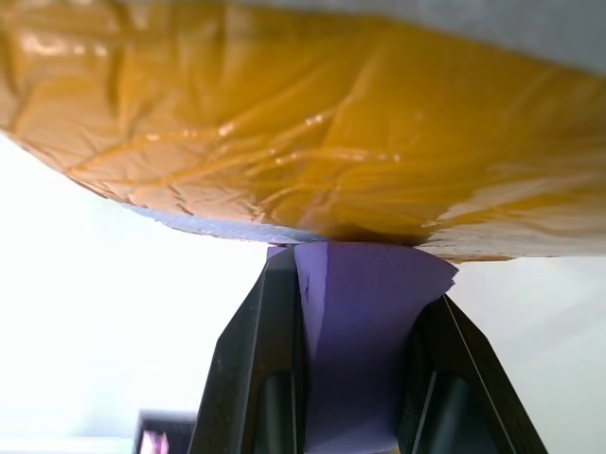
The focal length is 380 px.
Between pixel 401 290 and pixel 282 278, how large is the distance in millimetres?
23

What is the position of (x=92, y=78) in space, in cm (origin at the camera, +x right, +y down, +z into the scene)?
(-2.2, -1.6, 3.9)

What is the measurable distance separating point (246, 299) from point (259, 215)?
1.8 centimetres

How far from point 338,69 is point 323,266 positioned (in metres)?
0.033

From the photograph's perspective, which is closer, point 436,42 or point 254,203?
point 436,42

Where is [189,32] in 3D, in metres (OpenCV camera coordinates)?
(-0.010, -0.018, 0.034)

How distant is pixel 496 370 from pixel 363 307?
0.085 feet

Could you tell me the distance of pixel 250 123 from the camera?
4.3cm

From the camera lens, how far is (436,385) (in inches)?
2.43

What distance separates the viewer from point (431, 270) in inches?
2.66

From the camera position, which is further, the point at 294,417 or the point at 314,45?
the point at 294,417

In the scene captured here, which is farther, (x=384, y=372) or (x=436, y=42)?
(x=384, y=372)

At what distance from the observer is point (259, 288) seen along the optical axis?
0.240ft

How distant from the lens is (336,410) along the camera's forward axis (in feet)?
0.217

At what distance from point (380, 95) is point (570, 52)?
0.058 ft

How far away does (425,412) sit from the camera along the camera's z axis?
6.3cm

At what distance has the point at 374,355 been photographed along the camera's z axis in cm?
6.5

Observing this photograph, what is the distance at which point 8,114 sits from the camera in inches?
1.79

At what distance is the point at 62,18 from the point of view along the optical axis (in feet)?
0.112

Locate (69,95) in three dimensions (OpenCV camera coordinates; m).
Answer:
(-0.026, -0.015, 0.042)
